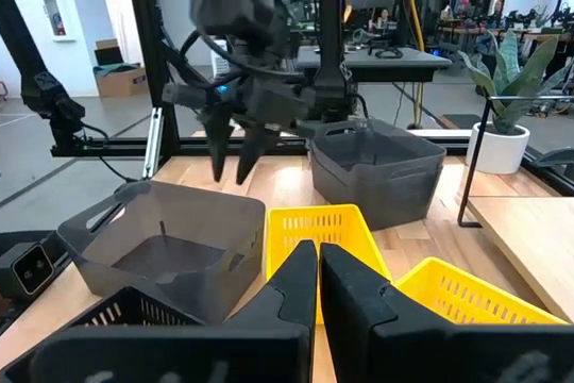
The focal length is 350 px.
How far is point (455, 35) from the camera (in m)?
4.136
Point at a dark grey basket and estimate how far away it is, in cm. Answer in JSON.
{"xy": [365, 145], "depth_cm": 63.5}
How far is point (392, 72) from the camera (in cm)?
103.3
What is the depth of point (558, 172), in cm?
60.3
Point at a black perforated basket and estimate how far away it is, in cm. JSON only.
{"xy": [128, 307], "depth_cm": 30.7}
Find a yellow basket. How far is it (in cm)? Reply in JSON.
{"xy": [331, 223], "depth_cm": 42.8}
